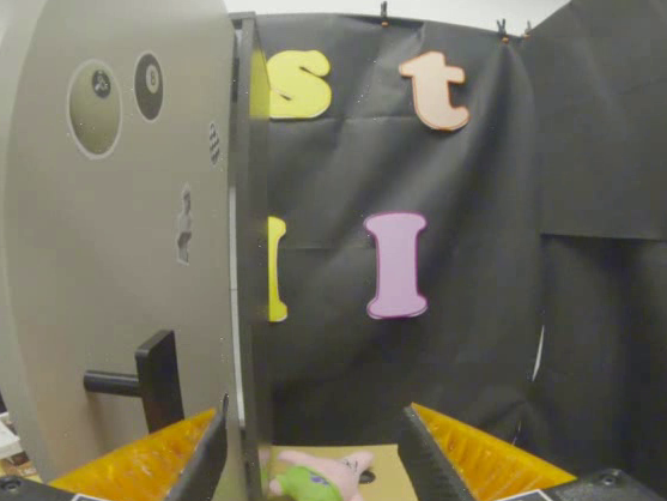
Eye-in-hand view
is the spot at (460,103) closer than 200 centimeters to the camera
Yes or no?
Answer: yes
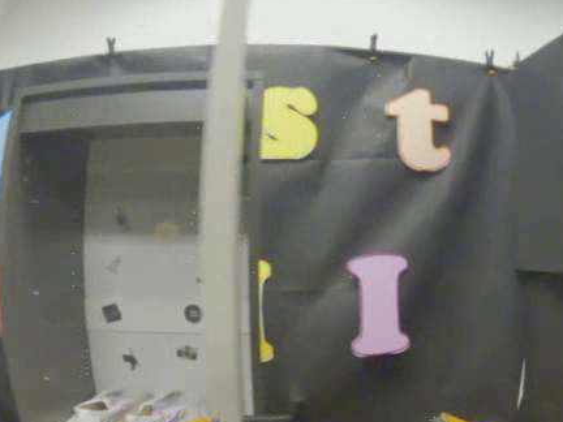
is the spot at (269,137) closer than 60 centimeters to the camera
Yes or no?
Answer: no
